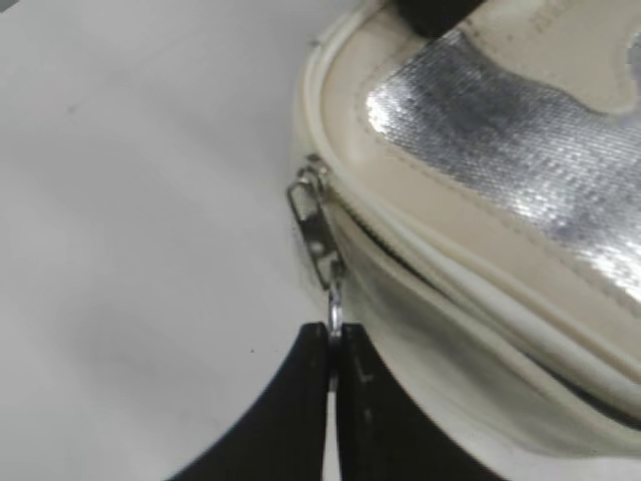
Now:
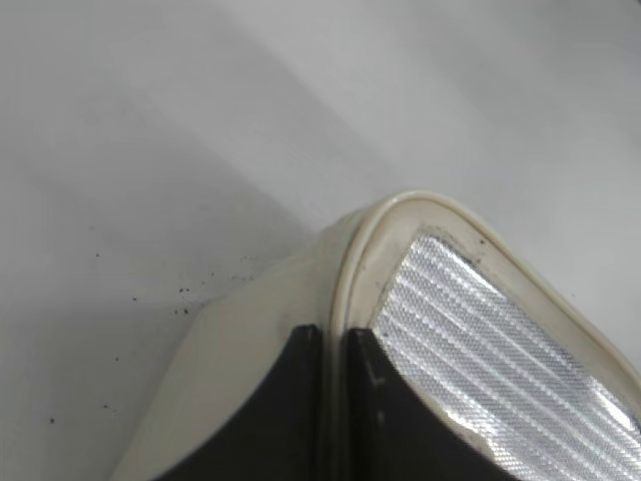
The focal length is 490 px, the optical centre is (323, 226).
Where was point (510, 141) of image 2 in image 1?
out of view
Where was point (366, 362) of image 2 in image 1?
on the gripper
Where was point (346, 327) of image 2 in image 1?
moved
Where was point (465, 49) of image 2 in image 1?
out of view
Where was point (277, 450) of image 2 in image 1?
on the gripper
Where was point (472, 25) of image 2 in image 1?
out of view
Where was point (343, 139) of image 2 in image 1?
out of view
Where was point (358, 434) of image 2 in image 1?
on the gripper
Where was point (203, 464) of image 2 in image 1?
on the gripper
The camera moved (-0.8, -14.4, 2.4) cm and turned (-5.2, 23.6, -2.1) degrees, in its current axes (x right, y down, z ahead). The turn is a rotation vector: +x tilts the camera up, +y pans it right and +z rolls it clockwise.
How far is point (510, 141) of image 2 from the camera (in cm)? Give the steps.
In image 1: out of view, so can't triangulate
Depth ≈ 32.8 cm
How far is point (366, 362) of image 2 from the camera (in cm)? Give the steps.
In image 1: it moves with the camera, so can't triangulate
Depth ≈ 9.6 cm
